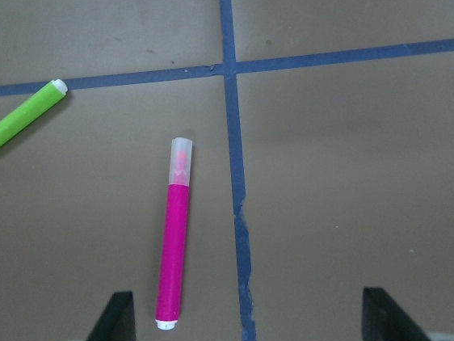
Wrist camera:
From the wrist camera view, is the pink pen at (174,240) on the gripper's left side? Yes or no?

yes

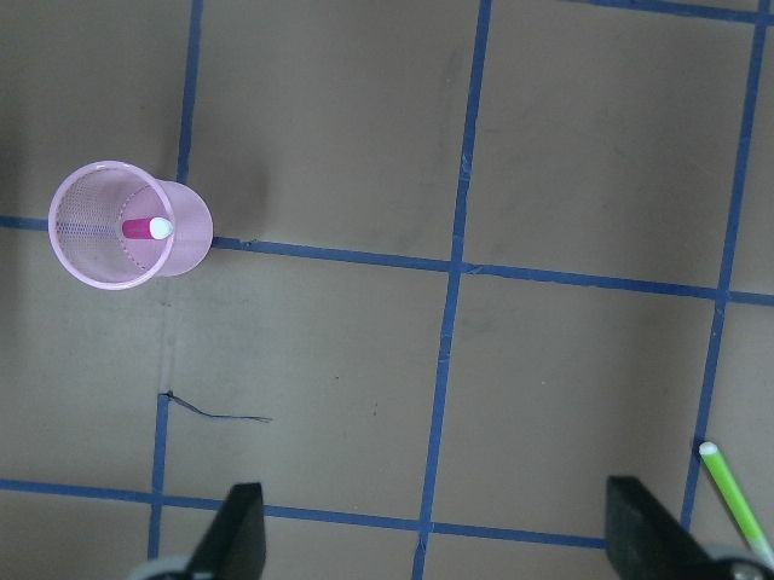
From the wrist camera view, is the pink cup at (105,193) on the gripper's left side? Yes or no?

yes

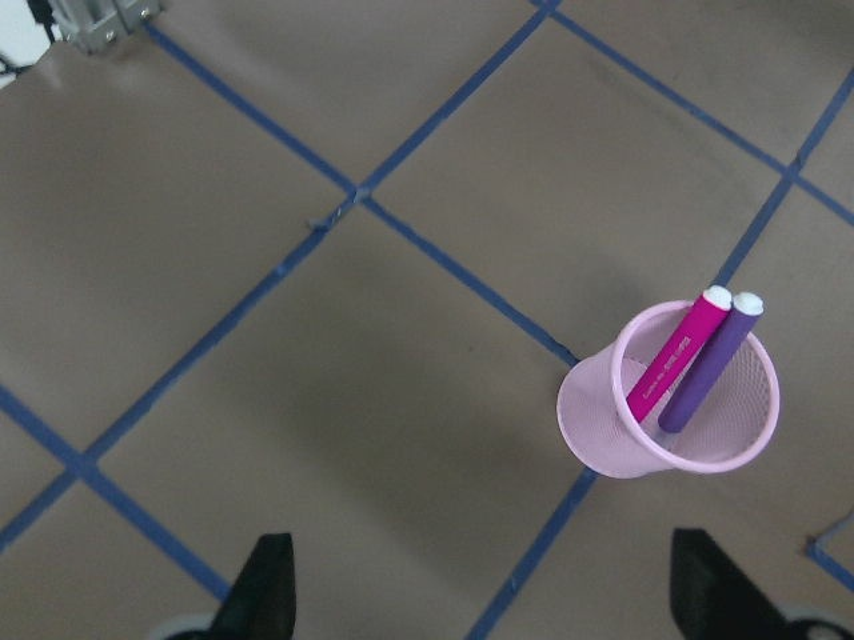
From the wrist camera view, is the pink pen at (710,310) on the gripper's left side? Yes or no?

no

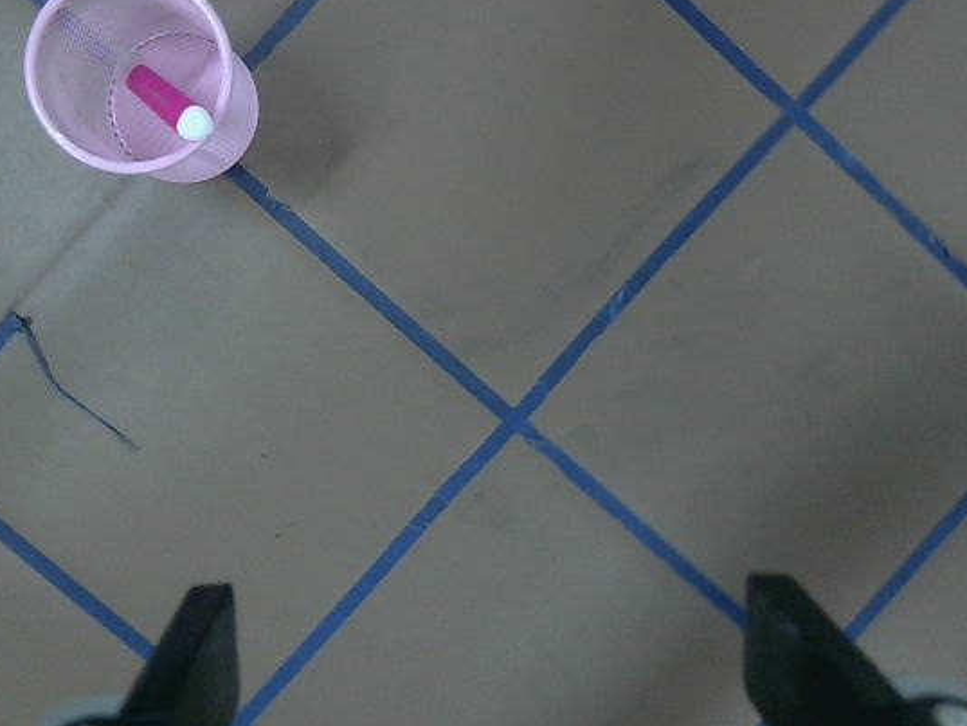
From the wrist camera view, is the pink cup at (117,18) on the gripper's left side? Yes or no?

yes

